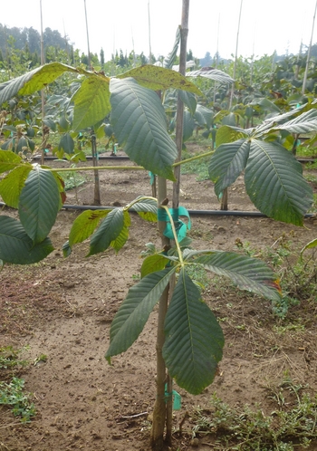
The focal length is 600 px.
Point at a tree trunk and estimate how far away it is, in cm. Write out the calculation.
Pixel: (161, 337)
Edges: (158, 448), (164, 179)
Apparent size = √((164 − 158)² + (448 − 179)²) = 269 px
Physical size ≈ 55.8 cm
Depth = focal length × physical size / apparent size = 600 × 55.8 / 269 = 124.5 cm
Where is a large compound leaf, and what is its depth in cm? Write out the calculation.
Pixel: (191, 338)
Edges: (183, 269), (196, 393)
Apparent size = √((196 − 183)² + (393 − 269)²) = 125 px
Physical size ≈ 19.5 cm
Depth = focal length × physical size / apparent size = 600 × 19.5 / 125 = 93.6 cm
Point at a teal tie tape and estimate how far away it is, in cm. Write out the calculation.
Pixel: (177, 222)
Edges: (162, 208), (185, 235)
Apparent size = √((185 − 162)² + (235 − 208)²) = 35 px
Physical size ≈ 6.7 cm
Depth = focal length × physical size / apparent size = 600 × 6.7 / 35 = 114.9 cm
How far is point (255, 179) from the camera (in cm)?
92.9
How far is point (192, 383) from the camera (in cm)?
93.1
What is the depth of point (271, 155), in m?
0.937
